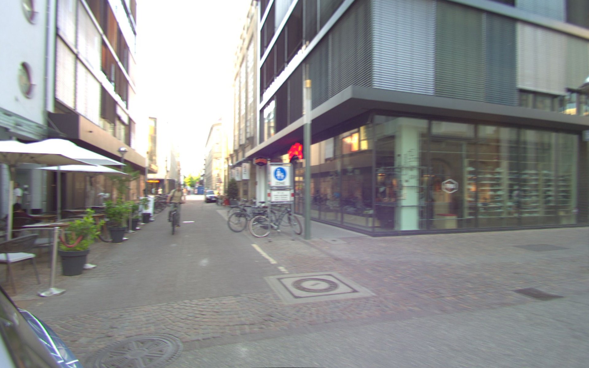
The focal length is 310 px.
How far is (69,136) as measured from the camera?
1318 cm

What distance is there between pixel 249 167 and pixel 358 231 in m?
18.7

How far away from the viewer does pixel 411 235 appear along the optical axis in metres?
9.50

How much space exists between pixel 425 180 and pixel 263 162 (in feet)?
43.4

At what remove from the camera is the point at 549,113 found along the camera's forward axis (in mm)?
10514

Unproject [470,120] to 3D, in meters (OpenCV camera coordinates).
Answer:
(6.12, -2.07, 10.38)

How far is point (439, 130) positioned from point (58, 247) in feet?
36.2

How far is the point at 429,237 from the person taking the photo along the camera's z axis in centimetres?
924

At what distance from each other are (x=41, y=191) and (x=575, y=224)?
2148 centimetres

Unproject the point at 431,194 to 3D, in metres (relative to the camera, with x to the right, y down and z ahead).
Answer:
(4.53, 0.37, 9.82)

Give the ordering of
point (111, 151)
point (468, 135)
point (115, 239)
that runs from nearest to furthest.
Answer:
1. point (115, 239)
2. point (468, 135)
3. point (111, 151)

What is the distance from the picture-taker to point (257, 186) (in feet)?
80.1

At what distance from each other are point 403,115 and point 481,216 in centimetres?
584

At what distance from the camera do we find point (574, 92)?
12.1 meters

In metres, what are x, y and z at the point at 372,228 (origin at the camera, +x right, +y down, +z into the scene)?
(2.51, 1.34, 9.31)

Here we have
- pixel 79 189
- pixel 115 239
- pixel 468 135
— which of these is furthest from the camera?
pixel 79 189

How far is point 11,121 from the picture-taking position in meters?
10.5

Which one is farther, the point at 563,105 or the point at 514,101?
the point at 563,105

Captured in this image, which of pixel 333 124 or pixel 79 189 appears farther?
pixel 79 189

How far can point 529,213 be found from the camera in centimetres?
1345

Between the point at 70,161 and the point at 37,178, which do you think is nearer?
the point at 70,161

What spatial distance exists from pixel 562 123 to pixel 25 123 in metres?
19.9

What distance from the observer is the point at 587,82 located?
232 inches
